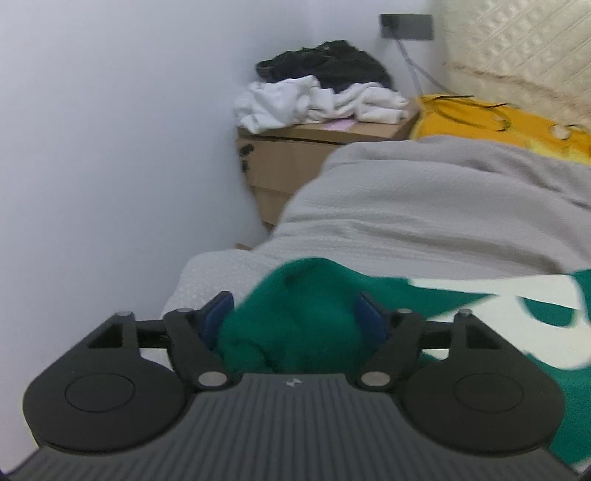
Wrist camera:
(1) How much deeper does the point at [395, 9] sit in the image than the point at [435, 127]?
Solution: approx. 201 millimetres
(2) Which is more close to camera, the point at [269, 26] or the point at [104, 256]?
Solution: the point at [104, 256]
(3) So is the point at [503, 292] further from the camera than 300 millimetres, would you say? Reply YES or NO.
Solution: NO
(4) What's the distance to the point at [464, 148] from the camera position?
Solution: approx. 323 millimetres
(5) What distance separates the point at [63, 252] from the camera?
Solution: approx. 421 millimetres
